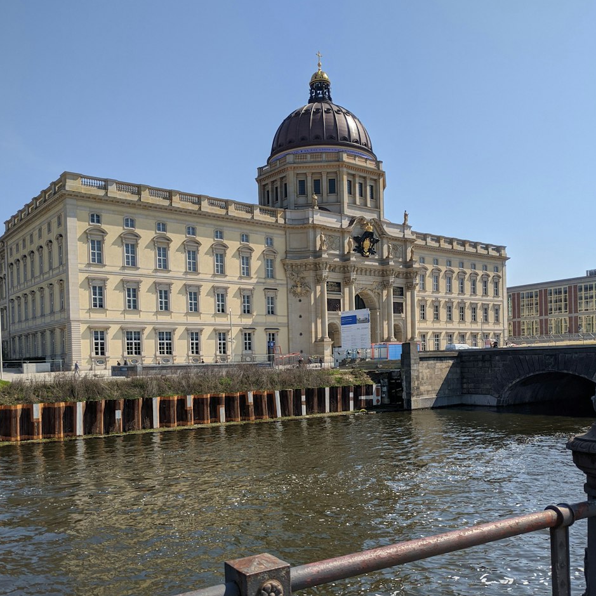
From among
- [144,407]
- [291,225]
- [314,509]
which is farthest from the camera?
[291,225]

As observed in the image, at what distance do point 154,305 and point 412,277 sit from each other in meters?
35.8

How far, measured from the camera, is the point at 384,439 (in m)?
30.3

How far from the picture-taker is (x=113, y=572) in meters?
13.2

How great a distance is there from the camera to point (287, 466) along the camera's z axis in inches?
931

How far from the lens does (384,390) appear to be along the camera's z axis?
155 feet

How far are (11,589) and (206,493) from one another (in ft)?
25.6

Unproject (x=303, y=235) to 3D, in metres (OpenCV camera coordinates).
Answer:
(0.59, -7.37, 71.23)

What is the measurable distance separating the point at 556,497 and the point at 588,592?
15022mm

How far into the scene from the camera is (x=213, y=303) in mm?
64162

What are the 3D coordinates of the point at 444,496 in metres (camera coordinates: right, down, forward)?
(4.53, 6.12, 18.71)

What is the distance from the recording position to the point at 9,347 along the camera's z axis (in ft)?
235

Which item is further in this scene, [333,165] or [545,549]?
[333,165]

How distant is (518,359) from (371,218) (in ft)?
127

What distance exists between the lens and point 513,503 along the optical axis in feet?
58.1

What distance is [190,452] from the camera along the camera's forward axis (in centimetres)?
2714

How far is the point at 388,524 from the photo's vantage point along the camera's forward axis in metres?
15.9

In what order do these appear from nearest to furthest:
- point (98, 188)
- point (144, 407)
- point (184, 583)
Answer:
1. point (184, 583)
2. point (144, 407)
3. point (98, 188)

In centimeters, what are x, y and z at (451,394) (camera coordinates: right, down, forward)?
(1191, 748, 4703)

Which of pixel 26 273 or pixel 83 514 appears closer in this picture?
pixel 83 514

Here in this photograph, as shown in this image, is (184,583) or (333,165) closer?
(184,583)

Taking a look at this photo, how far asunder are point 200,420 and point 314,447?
1081cm

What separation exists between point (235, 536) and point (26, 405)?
2017 centimetres
